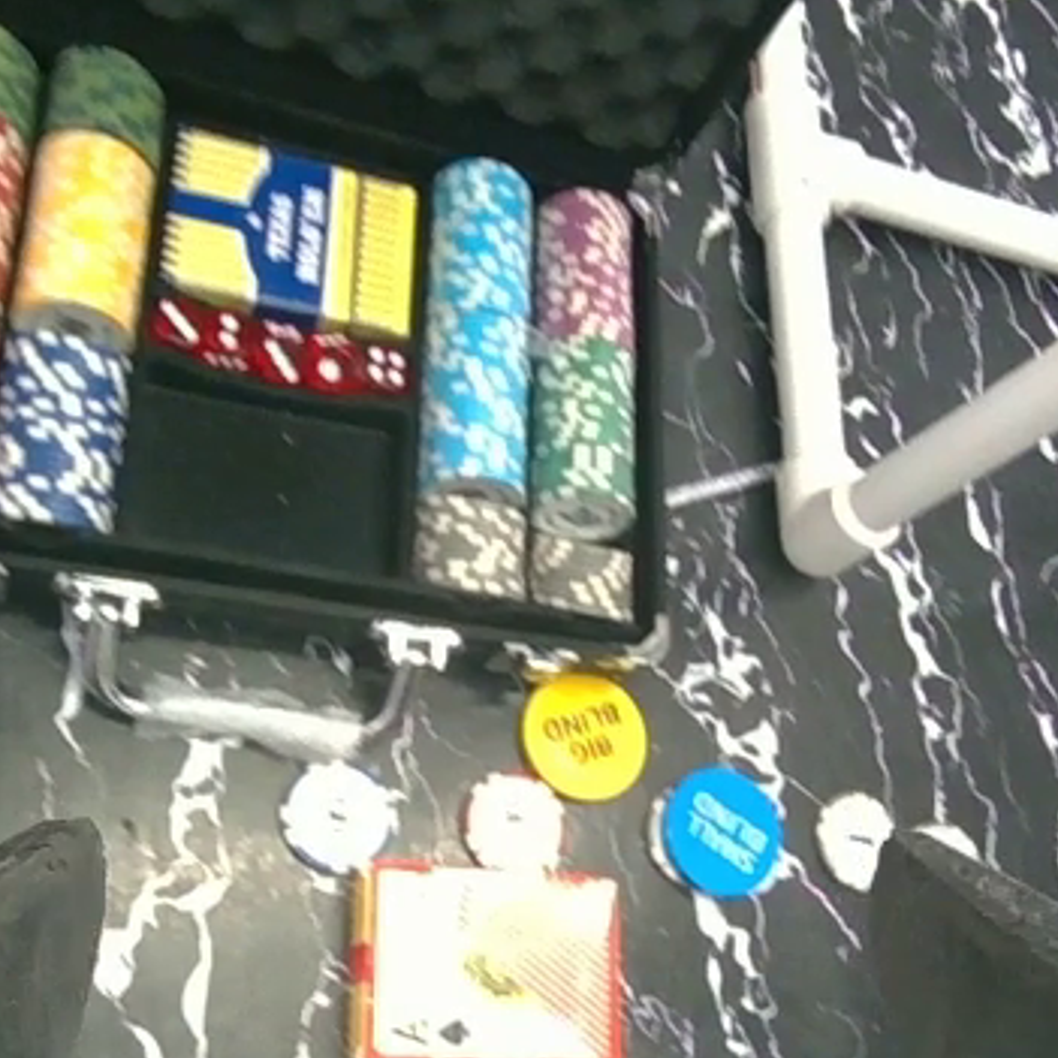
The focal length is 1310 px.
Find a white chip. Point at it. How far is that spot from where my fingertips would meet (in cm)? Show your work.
Where the fingertips would meet: at (480, 851), depth ≈ 14.9 cm
White chip: at (342, 818), depth ≈ 45.4 cm
Ahead = object depth - fingertip depth = 45.4 - 14.9 = 30.5 cm
Right of the fingertips ≈ -5.3 cm
Down from the fingertips ≈ 2.5 cm
Total distance = sqrt(ahead^2 + right^2 + down^2) = sqrt(30.5^2 + (-5.3)^2 + 2.5^2) = 31.1 cm
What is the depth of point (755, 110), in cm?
60.8
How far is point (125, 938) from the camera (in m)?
0.419
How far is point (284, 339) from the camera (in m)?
0.470
